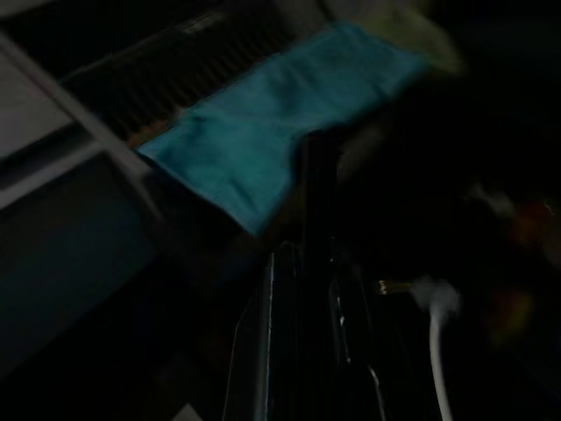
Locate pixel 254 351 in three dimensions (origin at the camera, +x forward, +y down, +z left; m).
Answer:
(0.067, 0.027, 0.005)

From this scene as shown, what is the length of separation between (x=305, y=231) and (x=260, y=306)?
23 millimetres

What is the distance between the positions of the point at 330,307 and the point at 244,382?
25 millimetres

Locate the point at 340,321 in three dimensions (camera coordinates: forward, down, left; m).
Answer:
(0.073, 0.023, -0.012)

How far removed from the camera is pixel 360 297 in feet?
0.258

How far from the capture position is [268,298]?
0.078 m

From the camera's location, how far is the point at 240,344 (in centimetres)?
7.0

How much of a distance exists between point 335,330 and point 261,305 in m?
0.016

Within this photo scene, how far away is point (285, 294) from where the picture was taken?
0.263 ft

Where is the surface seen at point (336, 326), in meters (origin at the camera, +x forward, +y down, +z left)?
(0.073, 0.024, -0.011)

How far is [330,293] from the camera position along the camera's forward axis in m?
0.083

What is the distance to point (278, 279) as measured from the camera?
84 millimetres

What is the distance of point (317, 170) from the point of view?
88mm

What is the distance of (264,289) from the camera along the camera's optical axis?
0.081m

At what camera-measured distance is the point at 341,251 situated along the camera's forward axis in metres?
0.092
